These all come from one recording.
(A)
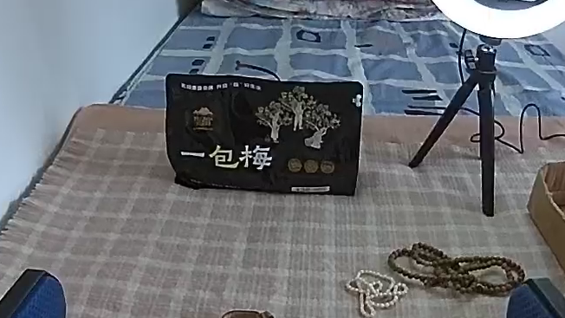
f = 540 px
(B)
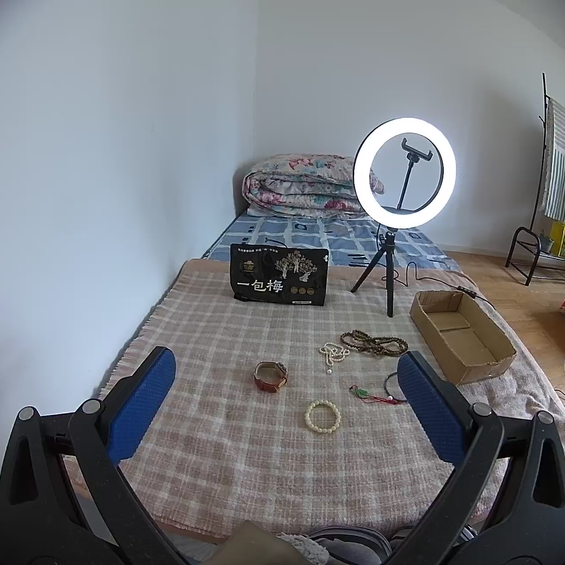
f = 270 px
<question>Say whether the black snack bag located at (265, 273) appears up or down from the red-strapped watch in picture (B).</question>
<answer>Up.</answer>
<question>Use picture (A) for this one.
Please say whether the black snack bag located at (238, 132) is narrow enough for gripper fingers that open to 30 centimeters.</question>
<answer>Yes.</answer>
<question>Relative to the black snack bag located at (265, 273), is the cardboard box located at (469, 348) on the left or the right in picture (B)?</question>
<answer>Right.</answer>
